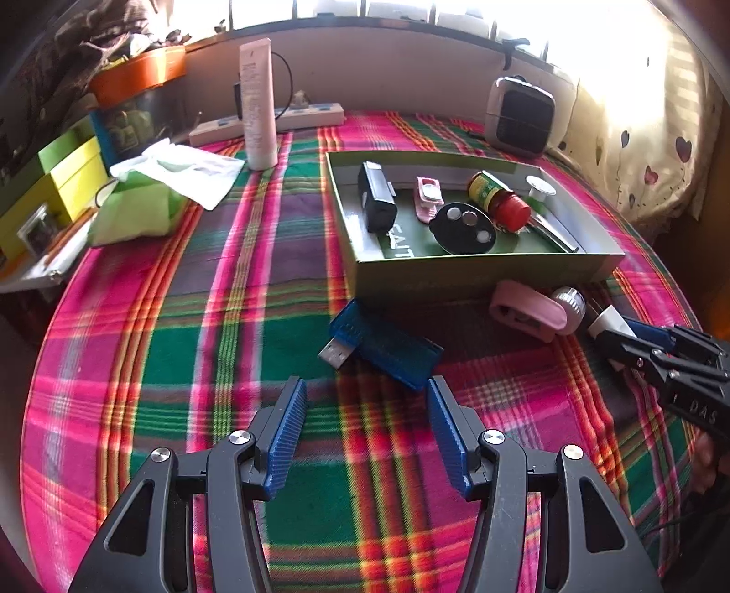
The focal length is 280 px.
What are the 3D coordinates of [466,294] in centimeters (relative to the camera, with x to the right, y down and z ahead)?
(6.0, -0.9, 15.7)

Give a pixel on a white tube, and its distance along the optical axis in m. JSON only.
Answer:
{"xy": [258, 105], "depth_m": 0.204}

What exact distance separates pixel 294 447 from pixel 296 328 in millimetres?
68

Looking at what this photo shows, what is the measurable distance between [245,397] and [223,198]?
0.193 meters

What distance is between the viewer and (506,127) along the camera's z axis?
0.334m

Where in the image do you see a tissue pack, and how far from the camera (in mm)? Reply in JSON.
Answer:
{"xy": [137, 210], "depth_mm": 162}

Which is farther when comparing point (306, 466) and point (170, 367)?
point (170, 367)

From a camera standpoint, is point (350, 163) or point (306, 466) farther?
point (350, 163)

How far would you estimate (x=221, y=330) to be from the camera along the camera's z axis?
142 mm

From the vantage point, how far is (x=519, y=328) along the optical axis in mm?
149

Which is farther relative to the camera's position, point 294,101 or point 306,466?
point 294,101

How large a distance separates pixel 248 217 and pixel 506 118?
1.331 feet

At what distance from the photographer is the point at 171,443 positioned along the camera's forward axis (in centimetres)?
10.1

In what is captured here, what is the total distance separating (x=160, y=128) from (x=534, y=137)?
694 mm

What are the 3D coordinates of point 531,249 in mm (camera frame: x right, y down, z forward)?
(140, -51, 201)

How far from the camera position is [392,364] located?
0.123m

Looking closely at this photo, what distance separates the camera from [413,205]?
0.723ft

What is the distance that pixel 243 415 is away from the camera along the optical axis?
0.115m

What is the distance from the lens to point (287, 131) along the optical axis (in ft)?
1.160
